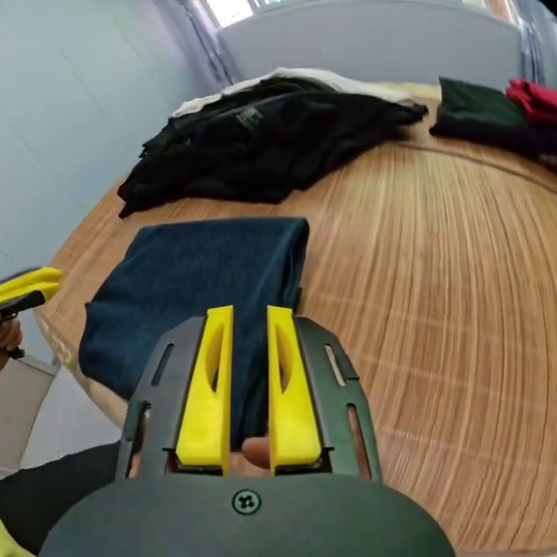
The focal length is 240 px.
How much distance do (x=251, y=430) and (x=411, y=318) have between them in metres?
0.298

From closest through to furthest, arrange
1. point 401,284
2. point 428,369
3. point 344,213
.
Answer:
point 428,369, point 401,284, point 344,213

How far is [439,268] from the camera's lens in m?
0.398

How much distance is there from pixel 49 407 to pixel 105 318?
203.1 centimetres

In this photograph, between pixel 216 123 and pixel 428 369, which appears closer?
pixel 428 369

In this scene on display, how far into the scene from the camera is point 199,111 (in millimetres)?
1148

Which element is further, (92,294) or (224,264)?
(92,294)

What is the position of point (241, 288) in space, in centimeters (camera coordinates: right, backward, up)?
(-5.7, -36.9, -1.5)

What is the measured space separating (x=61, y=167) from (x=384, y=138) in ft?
6.984

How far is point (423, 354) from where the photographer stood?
12.46 inches

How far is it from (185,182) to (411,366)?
0.813 m

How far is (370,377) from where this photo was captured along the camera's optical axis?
315 mm

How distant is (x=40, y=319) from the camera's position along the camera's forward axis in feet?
2.230

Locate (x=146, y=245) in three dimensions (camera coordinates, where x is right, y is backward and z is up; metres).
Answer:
(-0.313, -0.522, 0.090)

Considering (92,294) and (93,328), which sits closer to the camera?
(93,328)

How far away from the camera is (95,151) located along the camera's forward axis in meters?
1.501

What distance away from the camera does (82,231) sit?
0.951m

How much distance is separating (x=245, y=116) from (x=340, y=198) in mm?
395

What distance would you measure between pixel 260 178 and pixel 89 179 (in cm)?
184.4

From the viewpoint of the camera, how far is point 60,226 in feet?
4.544

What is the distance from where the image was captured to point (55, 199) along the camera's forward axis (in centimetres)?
130.2

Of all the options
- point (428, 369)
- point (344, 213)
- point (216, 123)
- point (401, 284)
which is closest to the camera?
point (428, 369)

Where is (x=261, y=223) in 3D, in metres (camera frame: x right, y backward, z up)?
(-0.029, -0.431, 0.100)
